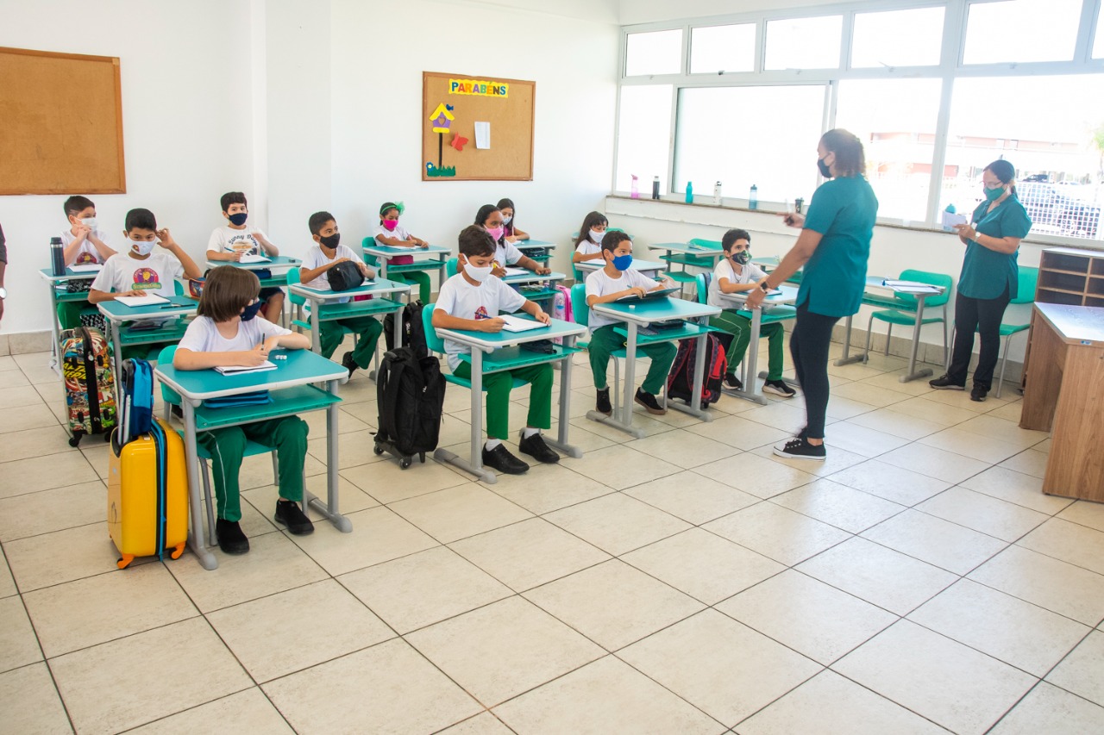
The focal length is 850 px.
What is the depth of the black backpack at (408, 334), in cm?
474.2
